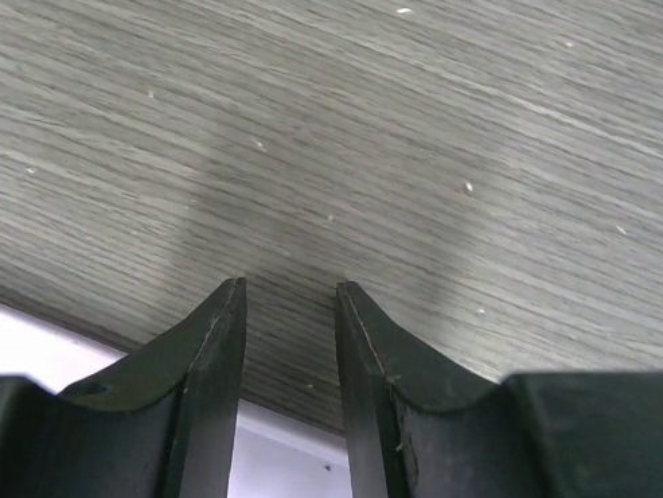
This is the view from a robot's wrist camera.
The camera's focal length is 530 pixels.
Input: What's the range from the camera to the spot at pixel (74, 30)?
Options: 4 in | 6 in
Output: 6 in
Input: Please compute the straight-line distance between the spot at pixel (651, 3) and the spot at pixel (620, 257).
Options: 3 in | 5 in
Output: 3 in
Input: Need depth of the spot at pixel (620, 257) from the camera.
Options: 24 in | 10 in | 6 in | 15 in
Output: 6 in
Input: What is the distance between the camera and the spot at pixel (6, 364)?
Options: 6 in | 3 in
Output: 6 in
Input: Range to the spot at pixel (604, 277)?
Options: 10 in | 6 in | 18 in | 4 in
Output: 6 in
